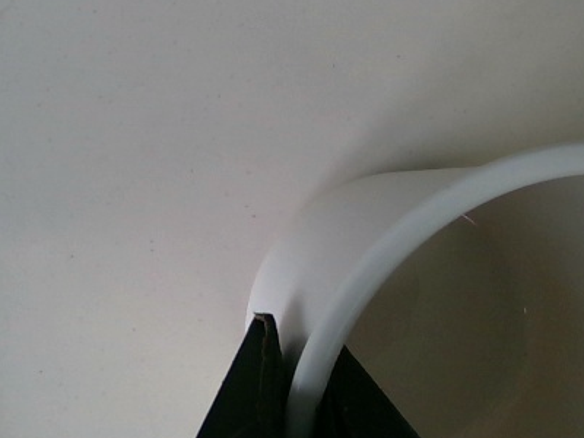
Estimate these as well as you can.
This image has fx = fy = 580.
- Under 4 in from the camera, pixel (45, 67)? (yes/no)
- no
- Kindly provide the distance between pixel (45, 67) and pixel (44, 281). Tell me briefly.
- Around 2.3 in.
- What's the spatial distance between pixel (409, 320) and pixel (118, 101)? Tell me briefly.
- It's about 4.0 in.
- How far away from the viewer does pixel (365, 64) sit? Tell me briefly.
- Depth: 6.7 in.
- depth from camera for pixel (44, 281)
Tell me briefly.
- Maybe 6.1 in.
